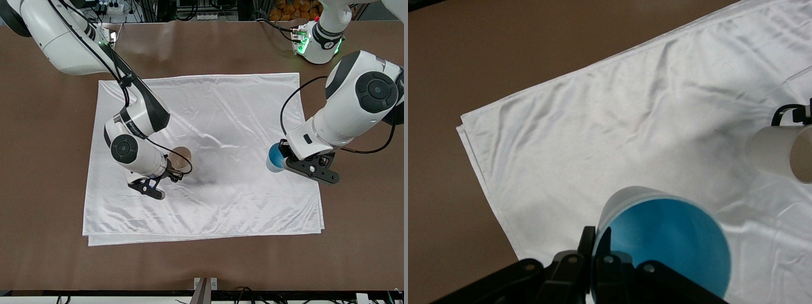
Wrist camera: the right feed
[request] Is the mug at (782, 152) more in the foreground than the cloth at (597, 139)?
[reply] yes
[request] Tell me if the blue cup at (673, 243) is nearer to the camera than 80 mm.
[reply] no
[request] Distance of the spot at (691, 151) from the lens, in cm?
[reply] about 47.0 cm
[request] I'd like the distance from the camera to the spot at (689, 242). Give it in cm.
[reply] about 18.1 cm
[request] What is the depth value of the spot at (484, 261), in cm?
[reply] about 45.2 cm
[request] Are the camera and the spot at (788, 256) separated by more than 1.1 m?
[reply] no
